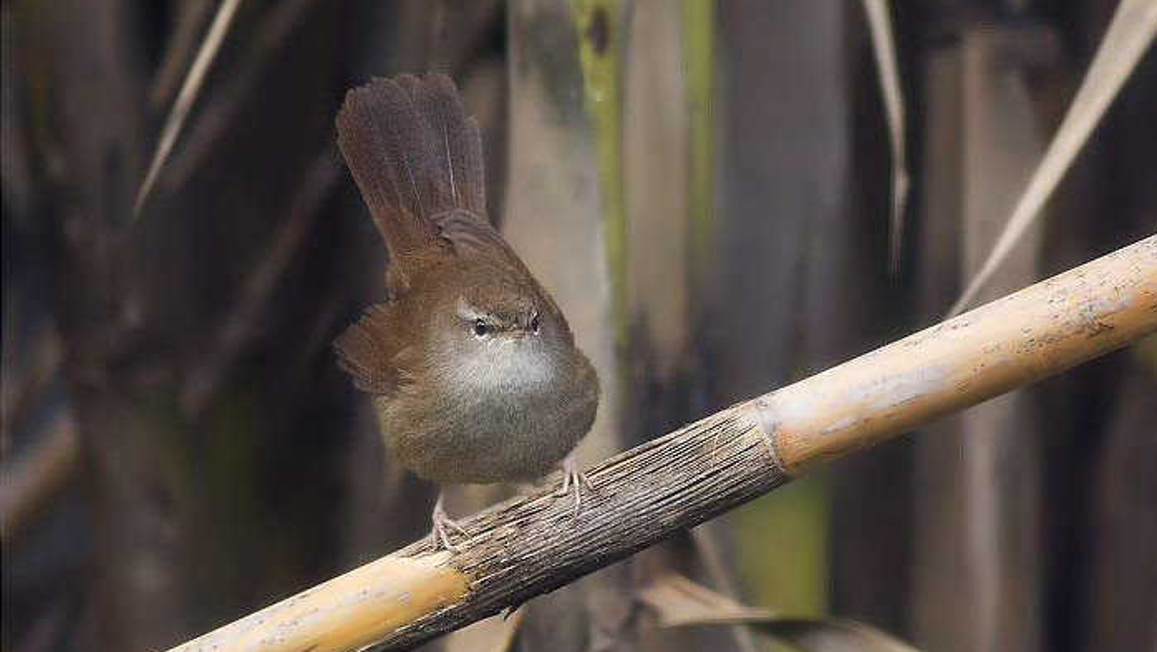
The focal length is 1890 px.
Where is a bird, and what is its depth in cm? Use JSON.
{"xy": [456, 307], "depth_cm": 47.7}
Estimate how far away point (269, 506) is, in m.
0.610
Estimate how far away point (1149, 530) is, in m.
0.564
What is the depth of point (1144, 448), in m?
0.564
